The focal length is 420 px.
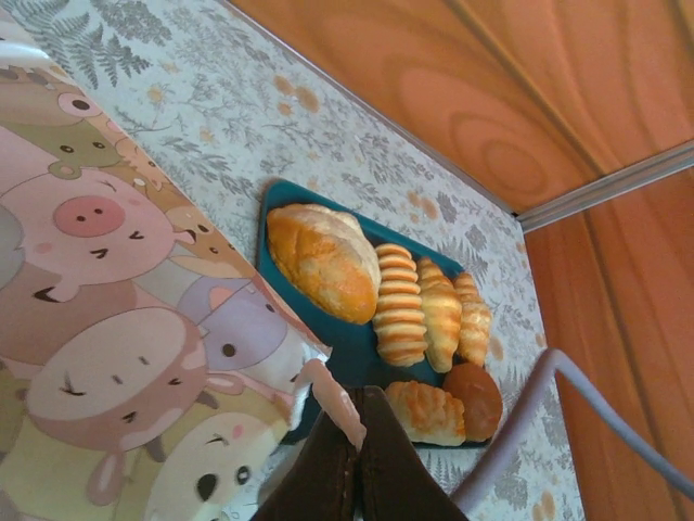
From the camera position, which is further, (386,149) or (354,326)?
(386,149)

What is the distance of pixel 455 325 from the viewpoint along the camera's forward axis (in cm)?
54.1

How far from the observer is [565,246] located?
922mm

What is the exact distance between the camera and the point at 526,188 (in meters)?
0.927

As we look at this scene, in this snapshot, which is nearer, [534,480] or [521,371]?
[534,480]

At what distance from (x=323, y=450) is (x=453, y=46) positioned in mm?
680

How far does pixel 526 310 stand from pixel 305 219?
22.60 inches

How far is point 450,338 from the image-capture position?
20.95 inches

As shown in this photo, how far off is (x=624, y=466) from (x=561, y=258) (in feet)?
1.342

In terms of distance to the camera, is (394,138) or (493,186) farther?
(493,186)

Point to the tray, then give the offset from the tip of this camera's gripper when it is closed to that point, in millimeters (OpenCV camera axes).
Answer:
(347, 347), offset (-2, 61, 357)

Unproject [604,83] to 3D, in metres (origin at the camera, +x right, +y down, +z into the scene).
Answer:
(0.418, -0.287, 0.680)

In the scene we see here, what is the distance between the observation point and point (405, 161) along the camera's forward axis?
27.25 inches

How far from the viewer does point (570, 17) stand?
23.13 inches

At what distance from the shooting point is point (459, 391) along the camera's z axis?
20.18 inches

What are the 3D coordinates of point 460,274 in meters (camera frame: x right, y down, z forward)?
(0.170, 0.022, 0.640)

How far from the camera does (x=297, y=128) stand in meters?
0.534

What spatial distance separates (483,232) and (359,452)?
78.5 centimetres
